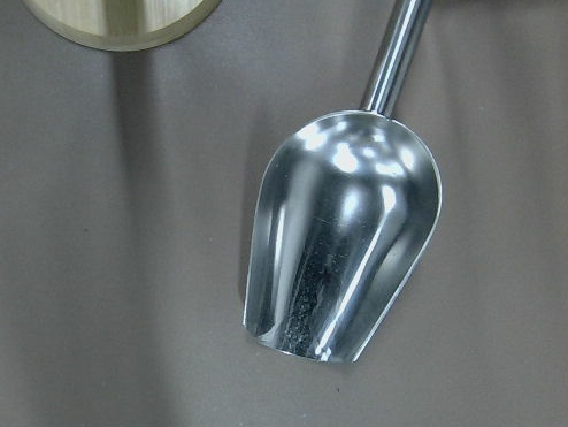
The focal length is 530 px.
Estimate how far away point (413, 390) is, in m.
0.330
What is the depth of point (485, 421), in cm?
33.0
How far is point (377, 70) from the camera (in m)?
0.281
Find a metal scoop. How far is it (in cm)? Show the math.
Location: (351, 197)
Edges: (283, 143), (439, 187)
Size in pixels = sqrt((439 - 283)^2 + (187 - 143)^2) = 162 px
Real size ≈ 8.7 cm
Depth = focal length * real size / size in pixels = 530 * 8.7 / 162 = 28.5 cm
